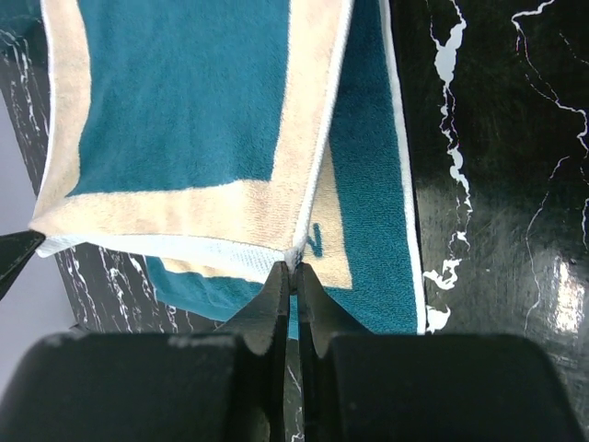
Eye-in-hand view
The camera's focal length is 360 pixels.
Operator: What's the camera depth reading for the point at (x=410, y=297) (centimeters)?
Robot: 24
Operator: Find which of the point at (x=27, y=166) and the point at (x=575, y=246) lies farther from the camera.
Robot: point at (x=27, y=166)
Operator: Estimate the camera's range to the point at (x=28, y=160). I need it in centimeters.
Robot: 62
Operator: What is the depth value of the point at (x=98, y=234) (centimeters)?
Robot: 31
